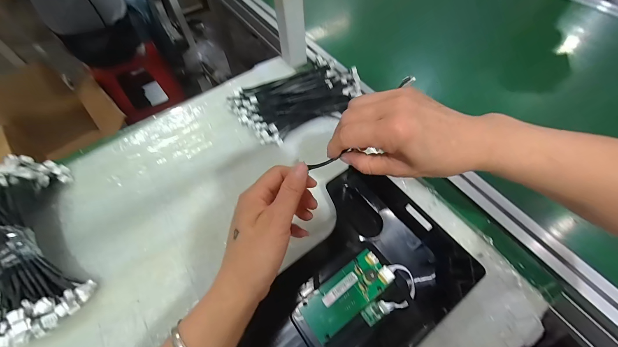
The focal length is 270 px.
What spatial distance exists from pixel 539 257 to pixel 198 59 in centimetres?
173.9

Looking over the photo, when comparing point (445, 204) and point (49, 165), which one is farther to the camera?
point (49, 165)

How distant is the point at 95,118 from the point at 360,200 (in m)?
1.455

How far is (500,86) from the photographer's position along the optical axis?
3.381 ft

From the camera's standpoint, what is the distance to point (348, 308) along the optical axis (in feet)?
1.019

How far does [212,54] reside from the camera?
160.1cm

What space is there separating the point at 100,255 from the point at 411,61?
1383 mm

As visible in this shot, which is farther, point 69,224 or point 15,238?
point 69,224

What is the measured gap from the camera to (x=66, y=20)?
1010 millimetres

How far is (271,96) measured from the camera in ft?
1.622

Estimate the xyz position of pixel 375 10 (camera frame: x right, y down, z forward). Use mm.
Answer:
(304, -743, 1233)

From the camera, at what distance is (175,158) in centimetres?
45.6

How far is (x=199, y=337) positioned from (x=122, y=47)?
1368 mm

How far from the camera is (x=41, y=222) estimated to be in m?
0.405

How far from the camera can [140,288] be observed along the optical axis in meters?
0.341

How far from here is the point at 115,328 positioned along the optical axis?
317 mm

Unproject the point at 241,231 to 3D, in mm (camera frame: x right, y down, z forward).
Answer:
(-53, 45, 212)

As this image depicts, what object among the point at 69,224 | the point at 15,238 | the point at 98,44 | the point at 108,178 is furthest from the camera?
the point at 98,44

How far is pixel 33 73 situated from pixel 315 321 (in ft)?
6.112

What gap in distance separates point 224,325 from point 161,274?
207mm

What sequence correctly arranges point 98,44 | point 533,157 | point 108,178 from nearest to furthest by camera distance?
point 533,157 < point 108,178 < point 98,44

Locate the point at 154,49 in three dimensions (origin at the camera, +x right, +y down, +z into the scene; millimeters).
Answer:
(-754, -605, 1328)

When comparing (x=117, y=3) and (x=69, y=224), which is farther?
(x=117, y=3)
